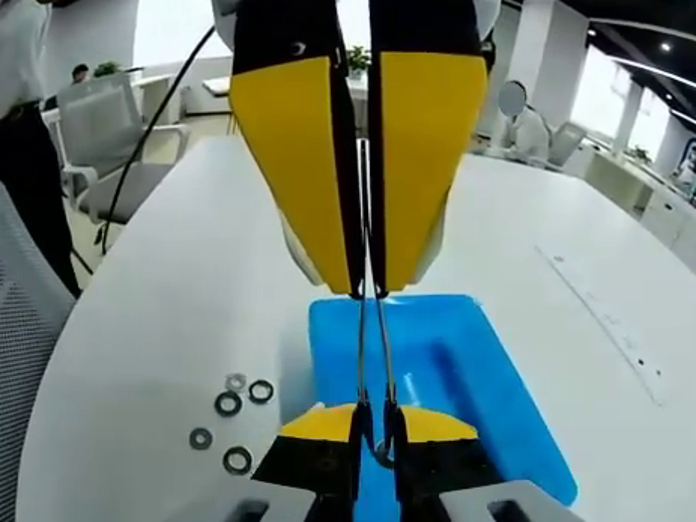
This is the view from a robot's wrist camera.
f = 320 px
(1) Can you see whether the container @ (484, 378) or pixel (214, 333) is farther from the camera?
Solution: pixel (214, 333)
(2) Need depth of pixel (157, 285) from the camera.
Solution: 27.0 centimeters
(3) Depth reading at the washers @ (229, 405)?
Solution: 18.8 centimeters
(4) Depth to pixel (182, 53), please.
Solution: 322.5 centimeters
